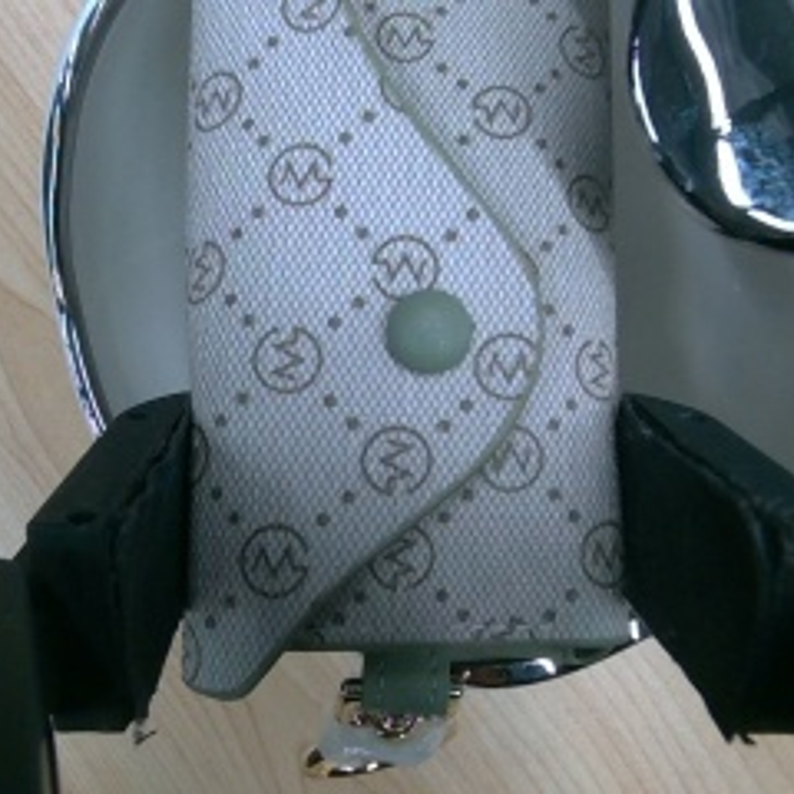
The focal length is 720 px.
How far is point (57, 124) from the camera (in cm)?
10.7
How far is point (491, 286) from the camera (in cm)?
7.8
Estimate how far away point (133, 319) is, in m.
0.116
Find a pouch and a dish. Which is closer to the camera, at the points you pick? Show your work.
Pouch: pixel (398, 332), depth ~ 7.7 cm
Dish: pixel (74, 249), depth ~ 11.7 cm
Compare the depths: 7.7 < 11.7
Answer: pouch
